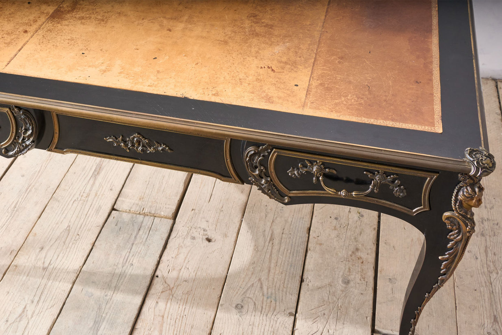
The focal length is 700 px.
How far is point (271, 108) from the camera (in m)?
1.529
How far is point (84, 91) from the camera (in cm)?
157.7
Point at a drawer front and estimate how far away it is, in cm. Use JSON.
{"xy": [143, 146], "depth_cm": 164.3}
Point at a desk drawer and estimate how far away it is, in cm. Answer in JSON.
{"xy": [338, 179], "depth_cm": 157.1}
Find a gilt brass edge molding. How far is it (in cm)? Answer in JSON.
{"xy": [353, 163], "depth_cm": 151.5}
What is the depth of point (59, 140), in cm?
169.7
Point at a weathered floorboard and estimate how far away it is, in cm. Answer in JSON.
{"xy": [153, 191], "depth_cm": 240.3}
